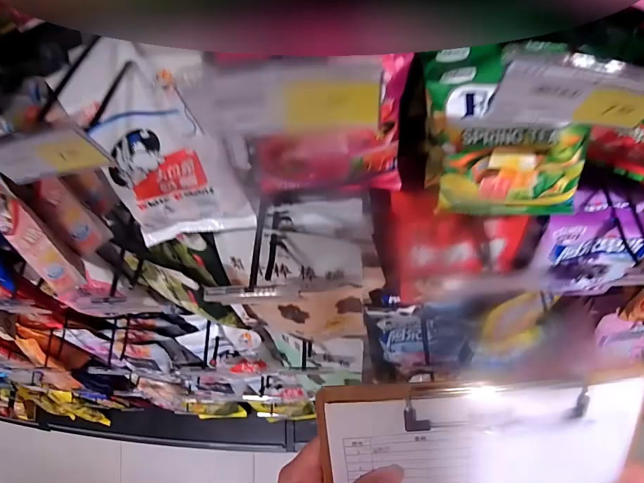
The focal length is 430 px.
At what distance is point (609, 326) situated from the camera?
23.06 inches

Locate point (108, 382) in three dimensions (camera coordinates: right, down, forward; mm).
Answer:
(-627, 380, 1084)

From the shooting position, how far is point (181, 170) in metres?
0.324

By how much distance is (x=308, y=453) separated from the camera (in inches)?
10.17

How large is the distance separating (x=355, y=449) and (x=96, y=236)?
1.002 ft

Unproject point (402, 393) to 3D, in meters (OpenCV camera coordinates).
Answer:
(0.047, 0.089, 0.240)

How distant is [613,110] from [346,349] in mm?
545

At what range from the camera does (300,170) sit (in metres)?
0.309

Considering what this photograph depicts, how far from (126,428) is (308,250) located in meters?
1.426

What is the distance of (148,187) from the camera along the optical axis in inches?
13.12

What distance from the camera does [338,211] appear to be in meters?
0.460

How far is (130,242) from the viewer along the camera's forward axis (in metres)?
0.502

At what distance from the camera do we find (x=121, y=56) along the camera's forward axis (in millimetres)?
265

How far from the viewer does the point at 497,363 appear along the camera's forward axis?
0.861 metres

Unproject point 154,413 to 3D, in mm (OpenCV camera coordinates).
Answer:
(-608, 584, 1357)
